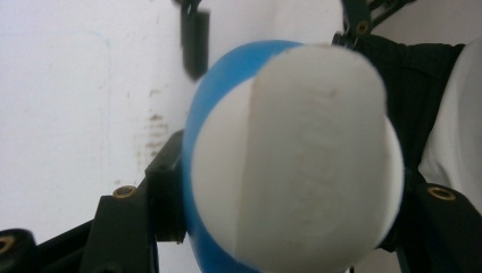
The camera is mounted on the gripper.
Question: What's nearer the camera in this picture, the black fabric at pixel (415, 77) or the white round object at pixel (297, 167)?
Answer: The white round object.

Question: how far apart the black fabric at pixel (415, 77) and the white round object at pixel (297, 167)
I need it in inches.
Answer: ~17.0 in.

